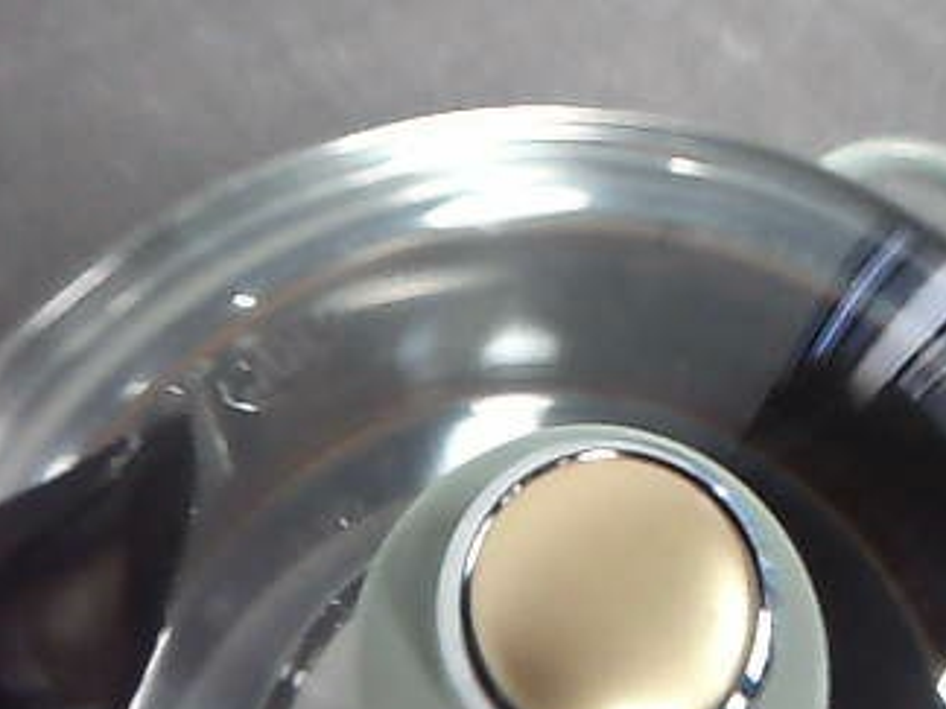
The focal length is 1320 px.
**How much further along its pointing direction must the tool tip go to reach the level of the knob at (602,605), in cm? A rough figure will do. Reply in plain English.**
For the fingertips to be even with the knob at (602,605), the arm must advance 3 centimetres.

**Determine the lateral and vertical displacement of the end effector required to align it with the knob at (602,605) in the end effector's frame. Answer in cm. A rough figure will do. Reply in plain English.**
Aligning the claw with the knob at (602,605) in the gripper frame takes 1 centimetre to the left and 4 centimetres down.

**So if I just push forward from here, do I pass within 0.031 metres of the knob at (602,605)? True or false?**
False

